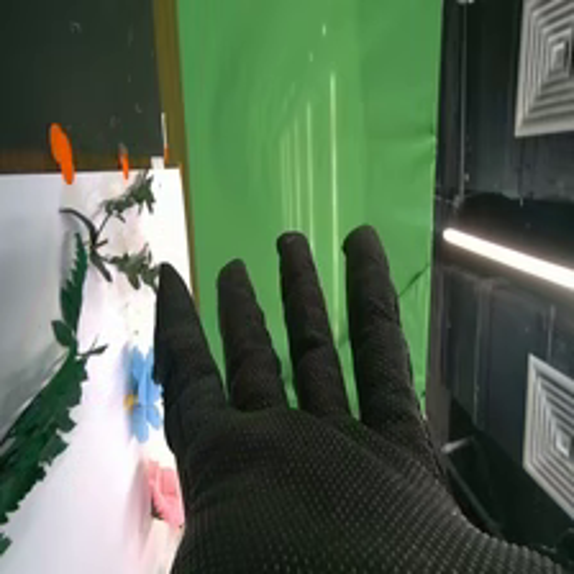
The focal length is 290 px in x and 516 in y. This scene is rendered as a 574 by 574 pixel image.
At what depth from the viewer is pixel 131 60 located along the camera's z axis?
1.065 ft

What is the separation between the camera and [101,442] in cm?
21.7

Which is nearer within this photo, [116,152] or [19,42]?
[19,42]

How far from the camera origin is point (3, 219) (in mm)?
146

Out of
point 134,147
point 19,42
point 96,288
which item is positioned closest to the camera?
point 19,42

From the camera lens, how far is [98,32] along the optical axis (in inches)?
9.94

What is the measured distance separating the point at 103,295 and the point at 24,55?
0.10 metres

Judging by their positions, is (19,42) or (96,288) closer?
(19,42)

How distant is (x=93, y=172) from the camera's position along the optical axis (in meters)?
0.23

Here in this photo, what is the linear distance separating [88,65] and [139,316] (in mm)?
135

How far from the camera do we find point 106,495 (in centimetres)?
21.9

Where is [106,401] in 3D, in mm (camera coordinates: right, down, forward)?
(-145, 52, 227)

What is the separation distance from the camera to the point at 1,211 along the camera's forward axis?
0.474ft

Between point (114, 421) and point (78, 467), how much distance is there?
4.7 centimetres

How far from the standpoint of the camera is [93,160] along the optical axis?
0.23 meters

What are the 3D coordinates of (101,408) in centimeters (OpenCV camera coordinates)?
(-14.4, 5.3, 22.0)

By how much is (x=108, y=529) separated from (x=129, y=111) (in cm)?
23.1

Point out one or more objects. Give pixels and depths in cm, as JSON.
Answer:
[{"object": "pink flower", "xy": [165, 493], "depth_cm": 30.9}, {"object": "blue flower", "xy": [144, 388], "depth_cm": 28.5}]
